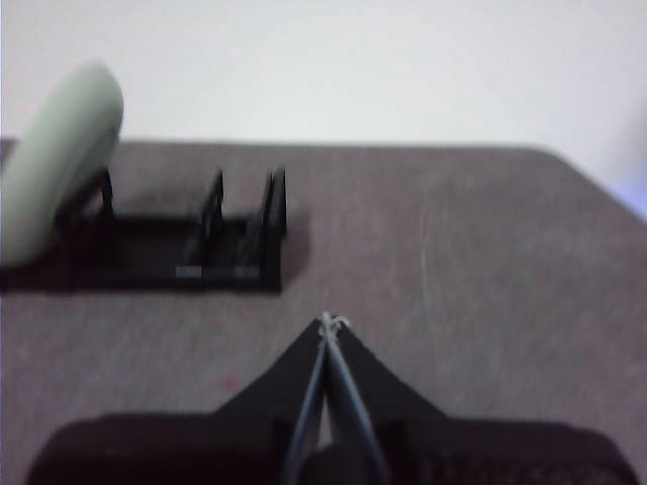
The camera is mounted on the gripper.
Prompt: So is the spot at pixel (420,132) further from the camera than 50 inches, would you say? Return a boolean.
Response: False

Prompt: How far does the spot at pixel (348,432) sit from the spot at pixel (410,219)? No need to be exact. Answer in a sentence.
Response: The real-world distance between the spot at pixel (410,219) and the spot at pixel (348,432) is approximately 18 inches.

Prompt: Say which is more distant from the camera: the spot at pixel (289,390) or the spot at pixel (140,148). Answer in a sentence.
Response: Of the spot at pixel (289,390) and the spot at pixel (140,148), the more distant from the viewpoint is the spot at pixel (140,148).

Prompt: Work out how far the spot at pixel (348,432) is from the camera's viewpoint. No need to be exact. Answer in a sentence.
Response: The spot at pixel (348,432) is at a depth of 4 inches.

Prompt: Let me know the depth of the spot at pixel (172,274). No need to be exact. Answer in a sentence.
Response: The range from the camera to the spot at pixel (172,274) is 16 inches.

Prompt: Estimate how far from the lens the spot at pixel (102,347) is. No need to be exact. Answer in a sentence.
Response: The range from the camera to the spot at pixel (102,347) is 14 inches.

Prompt: depth of the spot at pixel (410,219)
No need to be exact. Answer in a sentence.
Response: The spot at pixel (410,219) has a depth from the camera of 21 inches.

